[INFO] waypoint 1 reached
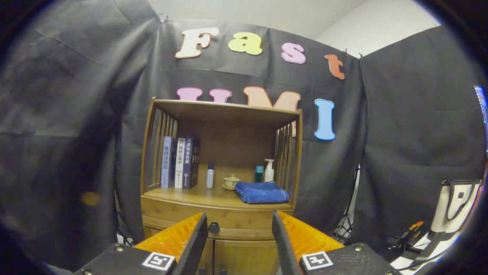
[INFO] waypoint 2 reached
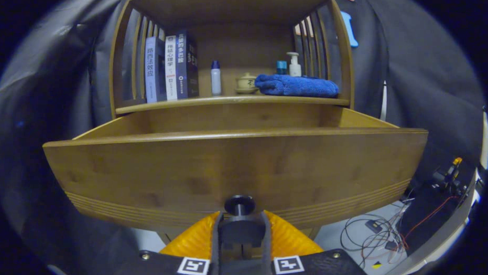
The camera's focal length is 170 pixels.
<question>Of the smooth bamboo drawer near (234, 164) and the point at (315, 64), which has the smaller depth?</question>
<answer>smooth bamboo drawer near (234, 164)</answer>
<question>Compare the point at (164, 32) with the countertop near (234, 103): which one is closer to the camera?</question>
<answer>countertop near (234, 103)</answer>
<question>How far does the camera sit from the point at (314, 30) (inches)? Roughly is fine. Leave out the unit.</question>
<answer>17</answer>
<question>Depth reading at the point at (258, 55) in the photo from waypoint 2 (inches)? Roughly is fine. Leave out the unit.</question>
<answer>25</answer>
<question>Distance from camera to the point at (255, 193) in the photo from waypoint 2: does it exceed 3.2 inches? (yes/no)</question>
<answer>Yes.</answer>
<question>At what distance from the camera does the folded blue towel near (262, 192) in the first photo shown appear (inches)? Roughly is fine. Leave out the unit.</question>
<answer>23</answer>
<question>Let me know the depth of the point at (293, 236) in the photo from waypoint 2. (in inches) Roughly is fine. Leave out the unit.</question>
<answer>4</answer>
